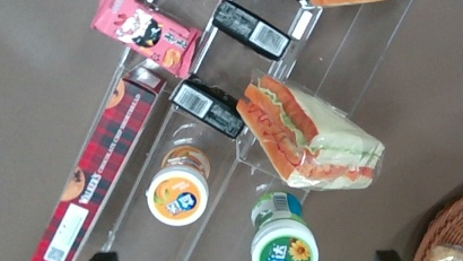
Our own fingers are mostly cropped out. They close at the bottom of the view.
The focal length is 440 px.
Operator: Tell me the distance from the viewpoint to the small labelled container at (285,251). Measure in centimetres.
Robot: Around 35.3 cm
Operator: How should I move, left or right, to get my gripper in line with the small labelled container at (285,251)?
Robot: Right
